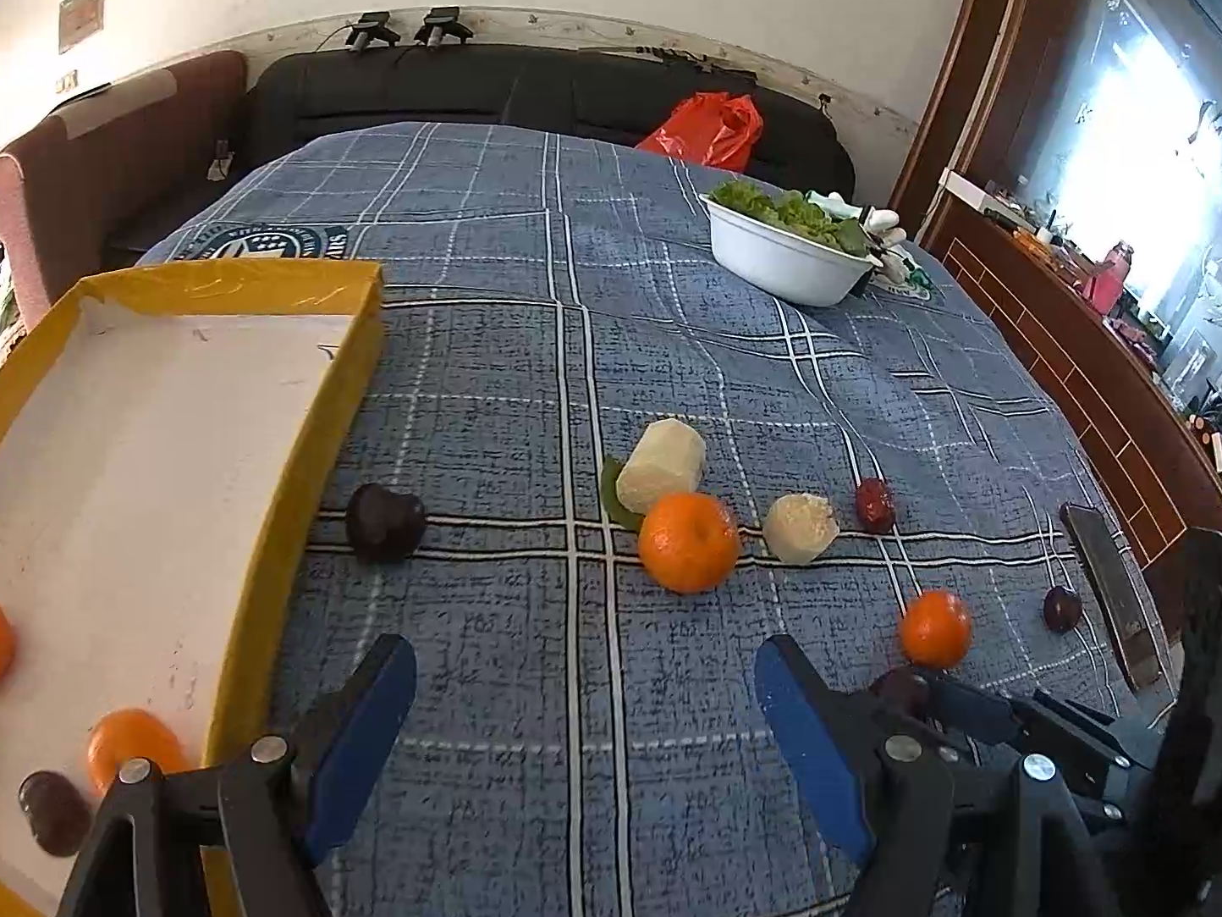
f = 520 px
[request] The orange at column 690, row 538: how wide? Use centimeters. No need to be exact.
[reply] Maybe 4 centimeters.
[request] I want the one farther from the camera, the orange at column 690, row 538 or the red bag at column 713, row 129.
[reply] It would be the red bag.
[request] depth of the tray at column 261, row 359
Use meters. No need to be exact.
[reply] 0.23 meters or so.
